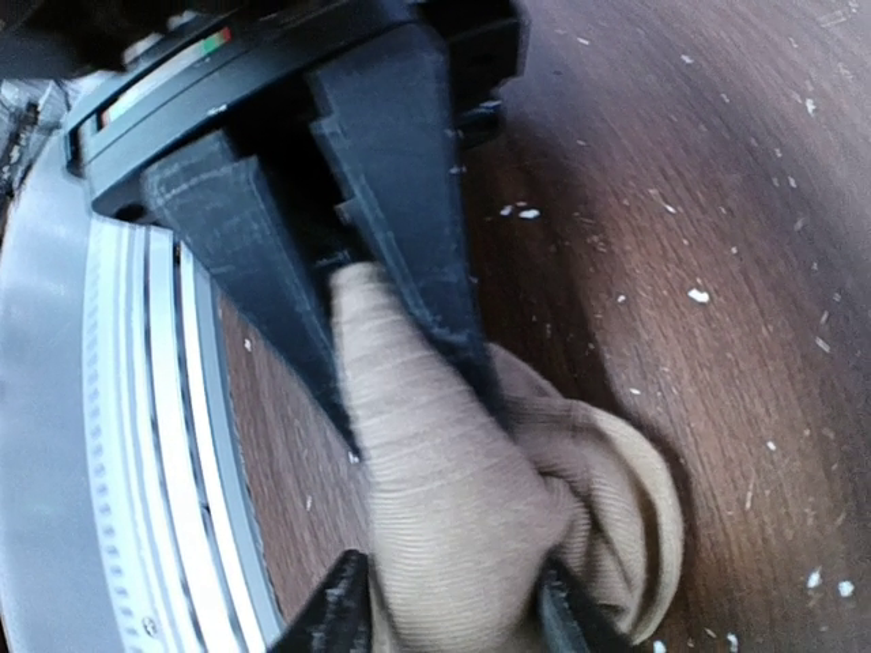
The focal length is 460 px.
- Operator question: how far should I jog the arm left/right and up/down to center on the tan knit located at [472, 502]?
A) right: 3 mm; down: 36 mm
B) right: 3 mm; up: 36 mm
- B
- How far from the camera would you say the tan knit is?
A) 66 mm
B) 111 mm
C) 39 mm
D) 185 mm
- A
